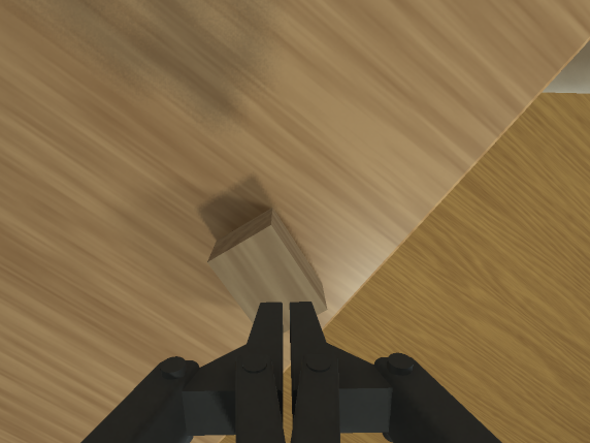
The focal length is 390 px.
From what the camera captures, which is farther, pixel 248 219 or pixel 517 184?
pixel 517 184

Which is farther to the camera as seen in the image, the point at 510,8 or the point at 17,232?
the point at 17,232

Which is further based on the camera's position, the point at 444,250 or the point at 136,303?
the point at 444,250

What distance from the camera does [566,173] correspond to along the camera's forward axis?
98.4 centimetres

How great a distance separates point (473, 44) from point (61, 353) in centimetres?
22.3

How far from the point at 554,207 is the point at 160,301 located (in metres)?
1.100

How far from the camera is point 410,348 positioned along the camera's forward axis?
113.8cm

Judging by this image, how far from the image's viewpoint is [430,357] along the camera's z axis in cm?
115.0

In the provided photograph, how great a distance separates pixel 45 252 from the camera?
0.170 metres

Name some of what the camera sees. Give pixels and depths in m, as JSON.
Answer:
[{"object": "block", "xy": [265, 267], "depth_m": 0.151}]

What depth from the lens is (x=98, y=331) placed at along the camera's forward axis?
0.184m

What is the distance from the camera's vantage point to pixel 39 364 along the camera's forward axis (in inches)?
7.42

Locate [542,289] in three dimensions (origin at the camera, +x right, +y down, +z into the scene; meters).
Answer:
(0.670, 0.185, 1.088)

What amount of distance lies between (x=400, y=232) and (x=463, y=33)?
0.080 m

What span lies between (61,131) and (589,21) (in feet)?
0.668

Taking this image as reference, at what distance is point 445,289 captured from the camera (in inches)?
42.49

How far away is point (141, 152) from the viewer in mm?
157

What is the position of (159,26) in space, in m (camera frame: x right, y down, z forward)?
(-0.050, -0.071, 0.143)
